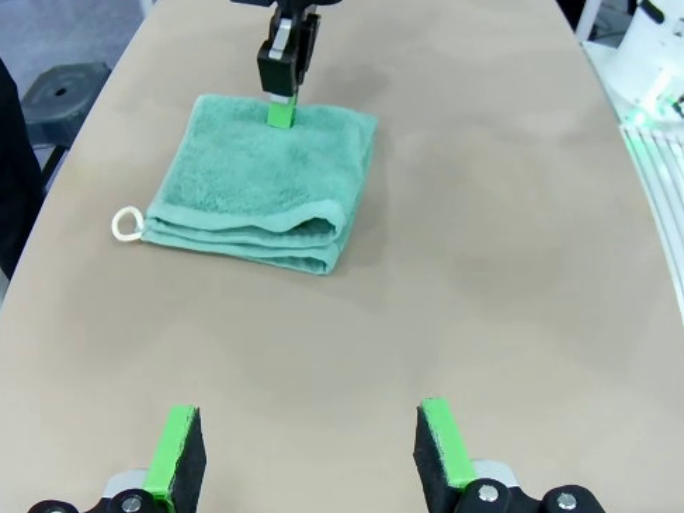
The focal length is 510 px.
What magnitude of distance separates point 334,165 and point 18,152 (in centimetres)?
72.0

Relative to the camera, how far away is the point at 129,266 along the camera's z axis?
394mm

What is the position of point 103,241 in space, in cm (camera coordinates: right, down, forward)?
(-20.5, -1.5, 40.7)

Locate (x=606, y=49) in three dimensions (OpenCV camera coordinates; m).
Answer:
(0.512, -0.402, 0.841)

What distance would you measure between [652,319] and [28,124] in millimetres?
1439

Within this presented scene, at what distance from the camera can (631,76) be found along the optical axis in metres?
0.734

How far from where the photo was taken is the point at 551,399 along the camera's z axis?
345 millimetres

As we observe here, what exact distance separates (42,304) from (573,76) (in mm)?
632

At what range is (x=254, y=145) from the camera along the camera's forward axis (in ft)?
1.465

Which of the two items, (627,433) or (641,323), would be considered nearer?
(627,433)

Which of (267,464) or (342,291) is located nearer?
(267,464)

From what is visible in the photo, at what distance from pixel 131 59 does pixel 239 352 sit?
41.5cm

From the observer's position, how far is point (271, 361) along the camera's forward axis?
35.4 cm

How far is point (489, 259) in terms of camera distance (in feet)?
1.345

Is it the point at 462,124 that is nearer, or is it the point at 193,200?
the point at 193,200

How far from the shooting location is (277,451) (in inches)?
12.52

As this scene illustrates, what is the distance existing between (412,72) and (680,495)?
0.492 meters

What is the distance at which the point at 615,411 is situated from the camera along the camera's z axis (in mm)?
340

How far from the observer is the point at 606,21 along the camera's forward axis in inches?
70.03

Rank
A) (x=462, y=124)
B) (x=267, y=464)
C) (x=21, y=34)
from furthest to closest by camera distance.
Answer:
1. (x=21, y=34)
2. (x=462, y=124)
3. (x=267, y=464)

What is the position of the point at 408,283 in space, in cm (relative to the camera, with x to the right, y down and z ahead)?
(5.2, 2.0, 39.5)

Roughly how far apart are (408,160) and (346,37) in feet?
0.715

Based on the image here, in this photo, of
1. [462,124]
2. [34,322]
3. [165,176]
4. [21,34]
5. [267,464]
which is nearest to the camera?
[267,464]
